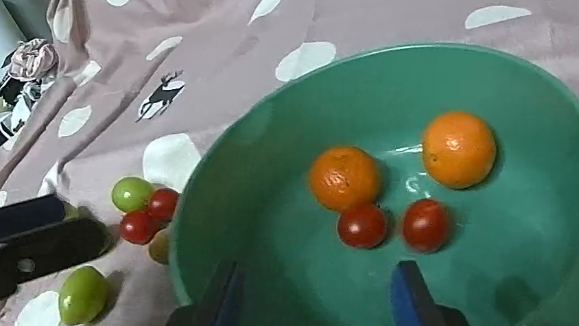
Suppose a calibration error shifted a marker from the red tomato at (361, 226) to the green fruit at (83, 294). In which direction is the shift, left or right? left
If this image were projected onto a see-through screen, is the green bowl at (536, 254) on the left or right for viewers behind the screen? left
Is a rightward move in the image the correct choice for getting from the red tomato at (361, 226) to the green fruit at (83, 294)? no
